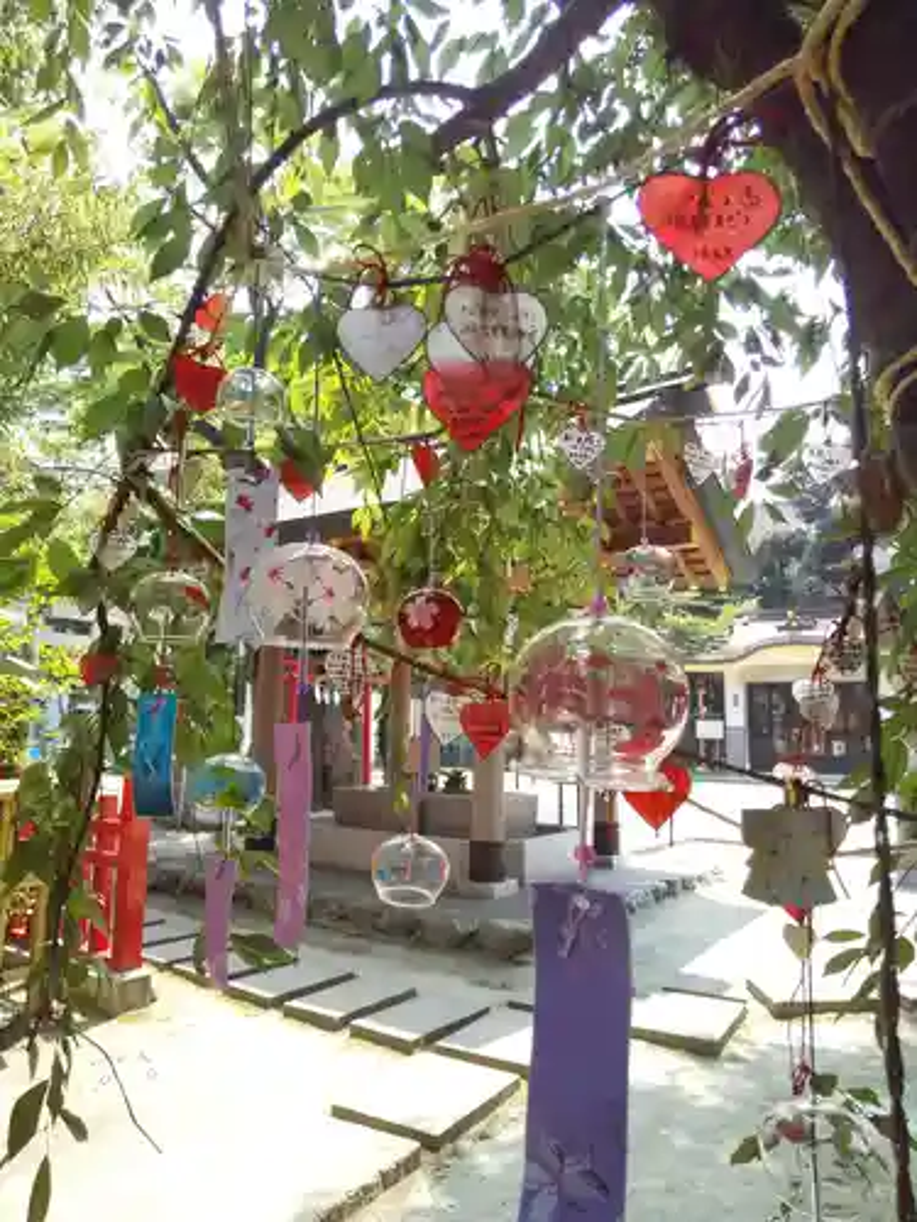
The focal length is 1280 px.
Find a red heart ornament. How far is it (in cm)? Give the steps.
Location: (710, 216)
Opposite edges: (641, 216), (778, 218)
Apparent size = sqrt((778 - 641)^2 + (218 - 216)^2) = 137 px
Real size ≈ 7.2 cm
Depth = focal length * real size / apparent size = 1280 * 7.2 / 137 = 67.3 cm
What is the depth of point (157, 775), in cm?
79.8
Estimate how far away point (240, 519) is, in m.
0.71
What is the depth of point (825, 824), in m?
0.63
